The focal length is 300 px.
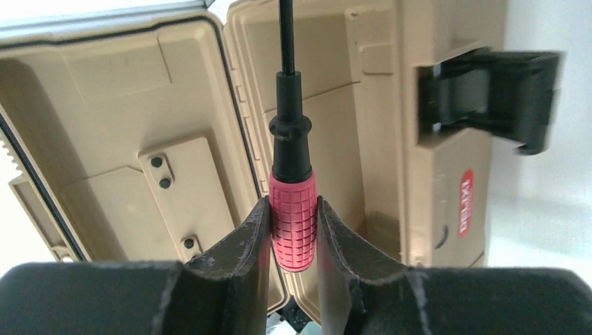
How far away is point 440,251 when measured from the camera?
24.6cm

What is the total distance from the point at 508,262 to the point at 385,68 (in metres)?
0.282

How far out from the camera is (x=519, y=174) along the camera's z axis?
31.0 centimetres

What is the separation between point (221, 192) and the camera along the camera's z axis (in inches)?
16.35

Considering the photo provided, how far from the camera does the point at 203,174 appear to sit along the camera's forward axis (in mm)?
395

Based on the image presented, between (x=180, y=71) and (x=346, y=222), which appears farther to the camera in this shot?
(x=346, y=222)

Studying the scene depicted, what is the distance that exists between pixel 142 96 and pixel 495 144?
392mm

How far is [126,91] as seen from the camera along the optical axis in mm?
332

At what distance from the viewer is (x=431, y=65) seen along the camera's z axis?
6.74 inches

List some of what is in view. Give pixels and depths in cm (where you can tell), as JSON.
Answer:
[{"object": "screwdriver", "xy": [293, 220], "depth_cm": 12.9}, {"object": "thin black shaft", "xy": [285, 42]}]

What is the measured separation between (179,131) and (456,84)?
308 mm

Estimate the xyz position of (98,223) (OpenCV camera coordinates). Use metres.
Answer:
(-0.236, 0.066, 0.352)

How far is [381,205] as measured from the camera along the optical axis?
498 millimetres

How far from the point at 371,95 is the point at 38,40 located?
1.235 feet

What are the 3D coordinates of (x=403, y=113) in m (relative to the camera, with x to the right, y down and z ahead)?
(0.067, -0.034, 0.190)

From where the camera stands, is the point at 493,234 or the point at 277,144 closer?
the point at 277,144

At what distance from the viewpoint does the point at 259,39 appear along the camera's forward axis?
341 millimetres

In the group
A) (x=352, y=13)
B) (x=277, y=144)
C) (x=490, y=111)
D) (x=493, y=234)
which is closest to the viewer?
(x=277, y=144)
